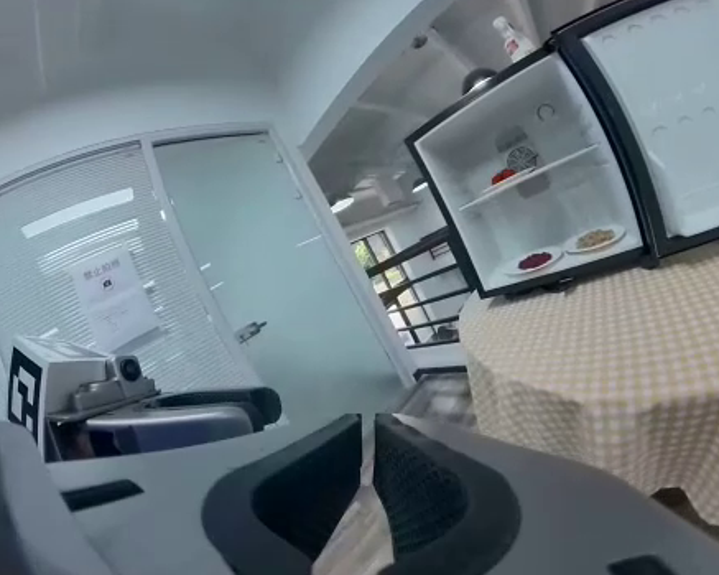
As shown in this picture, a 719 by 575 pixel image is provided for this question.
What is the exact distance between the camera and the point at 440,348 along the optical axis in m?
1.936

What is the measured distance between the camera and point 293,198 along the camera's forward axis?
1830 mm

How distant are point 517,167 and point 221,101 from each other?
2.095 m

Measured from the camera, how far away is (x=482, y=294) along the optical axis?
2.041ft

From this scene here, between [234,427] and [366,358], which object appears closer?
[234,427]

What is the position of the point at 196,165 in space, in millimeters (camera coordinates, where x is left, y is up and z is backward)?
(1076, 809, -1396)

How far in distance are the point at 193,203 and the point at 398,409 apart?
6.488 feet

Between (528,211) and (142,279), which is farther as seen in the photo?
(142,279)

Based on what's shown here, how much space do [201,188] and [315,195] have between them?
0.834 metres

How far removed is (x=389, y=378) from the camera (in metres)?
1.941

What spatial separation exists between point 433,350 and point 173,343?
1.816 meters

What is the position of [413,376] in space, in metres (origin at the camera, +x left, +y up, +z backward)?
(-0.448, -0.736, -1.955)

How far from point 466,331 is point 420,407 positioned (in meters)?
1.249

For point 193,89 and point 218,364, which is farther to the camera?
point 193,89

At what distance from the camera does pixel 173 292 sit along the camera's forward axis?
3.721ft

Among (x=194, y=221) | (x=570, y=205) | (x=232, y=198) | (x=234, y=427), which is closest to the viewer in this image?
(x=234, y=427)

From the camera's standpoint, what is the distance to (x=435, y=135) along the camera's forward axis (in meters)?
0.549

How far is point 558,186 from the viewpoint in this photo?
553 millimetres

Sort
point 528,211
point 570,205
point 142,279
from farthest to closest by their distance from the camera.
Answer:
point 142,279
point 528,211
point 570,205

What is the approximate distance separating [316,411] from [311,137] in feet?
6.814

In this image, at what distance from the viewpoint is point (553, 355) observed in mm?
335

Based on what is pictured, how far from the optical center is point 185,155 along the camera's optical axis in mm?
1351

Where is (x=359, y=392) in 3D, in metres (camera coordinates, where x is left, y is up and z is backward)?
(0.003, -0.774, -1.736)
